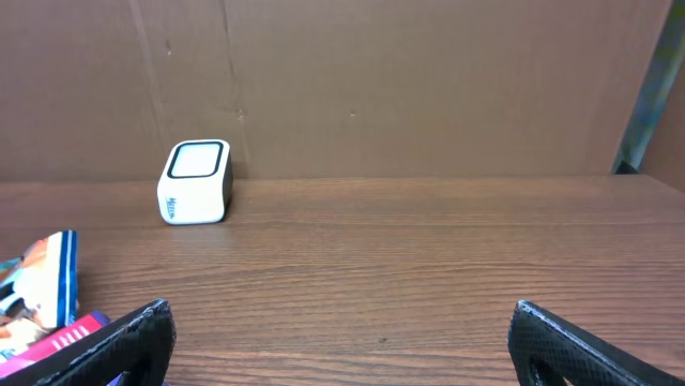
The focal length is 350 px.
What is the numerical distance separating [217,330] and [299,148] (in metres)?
0.368

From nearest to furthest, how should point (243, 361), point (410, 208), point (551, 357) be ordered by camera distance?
point (551, 357), point (243, 361), point (410, 208)

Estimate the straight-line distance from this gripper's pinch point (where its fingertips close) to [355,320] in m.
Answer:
0.254

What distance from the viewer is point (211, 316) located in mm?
339

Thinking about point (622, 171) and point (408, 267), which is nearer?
point (408, 267)

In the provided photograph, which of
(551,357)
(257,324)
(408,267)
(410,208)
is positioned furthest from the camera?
(410,208)

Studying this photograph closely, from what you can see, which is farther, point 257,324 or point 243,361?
point 257,324

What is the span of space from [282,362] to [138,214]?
0.370 meters

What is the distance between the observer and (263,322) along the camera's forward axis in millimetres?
332

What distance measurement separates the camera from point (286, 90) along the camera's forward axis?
1.909 ft

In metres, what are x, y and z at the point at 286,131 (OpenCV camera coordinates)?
(-0.093, -0.106, 0.612)

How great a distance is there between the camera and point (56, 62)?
0.569 metres

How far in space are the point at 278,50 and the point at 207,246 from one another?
32.3cm

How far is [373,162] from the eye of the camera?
2.079 ft

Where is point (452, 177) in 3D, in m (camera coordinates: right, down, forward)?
(0.206, -0.026, 0.634)

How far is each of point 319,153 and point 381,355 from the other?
0.399 m

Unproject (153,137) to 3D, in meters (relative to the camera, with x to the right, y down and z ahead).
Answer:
(-0.334, -0.097, 0.621)

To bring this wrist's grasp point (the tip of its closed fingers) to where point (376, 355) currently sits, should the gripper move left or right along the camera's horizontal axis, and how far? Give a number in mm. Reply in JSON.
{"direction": "right", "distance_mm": 32}

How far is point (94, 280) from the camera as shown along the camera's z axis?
391 mm

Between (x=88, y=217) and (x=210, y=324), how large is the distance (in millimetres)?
339

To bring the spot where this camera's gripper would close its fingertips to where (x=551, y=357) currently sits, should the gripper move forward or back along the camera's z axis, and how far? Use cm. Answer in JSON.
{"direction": "back", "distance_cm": 1.8}

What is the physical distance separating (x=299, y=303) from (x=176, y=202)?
9.72 inches

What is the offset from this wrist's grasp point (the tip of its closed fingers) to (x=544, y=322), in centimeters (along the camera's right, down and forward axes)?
(4.7, -0.5, -1.5)

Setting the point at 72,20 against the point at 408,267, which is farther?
the point at 72,20

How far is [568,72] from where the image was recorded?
0.561 meters

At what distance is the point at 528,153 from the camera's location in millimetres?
622

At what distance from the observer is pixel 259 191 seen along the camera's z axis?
23.58 inches
